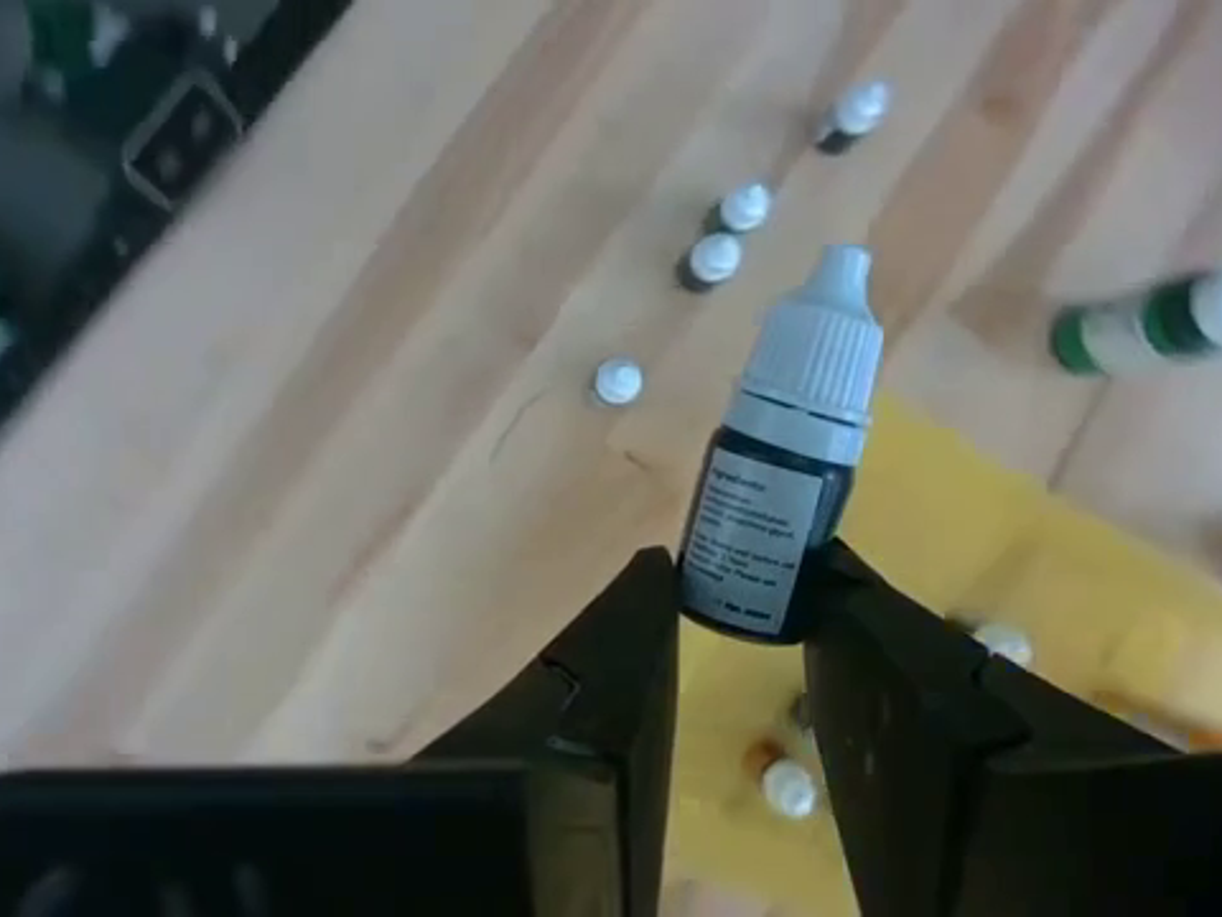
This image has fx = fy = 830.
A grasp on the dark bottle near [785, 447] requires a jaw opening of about 1.7 centimetres.
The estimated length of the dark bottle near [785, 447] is 5.0 centimetres.
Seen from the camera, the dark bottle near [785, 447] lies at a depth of 9.8 centimetres.
